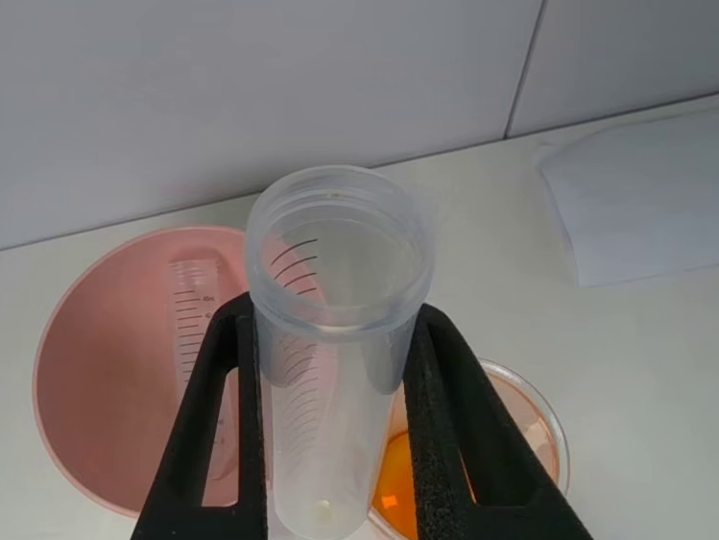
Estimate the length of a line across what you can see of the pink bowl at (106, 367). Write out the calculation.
Actual size: about 13.8 cm
Edge pixels: (65, 476), (184, 226)
Size in pixels = sqrt((184 - 65)^2 + (476 - 226)^2) = 277 px
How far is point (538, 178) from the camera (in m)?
0.391
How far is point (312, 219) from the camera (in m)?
0.120
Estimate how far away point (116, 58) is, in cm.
30.3
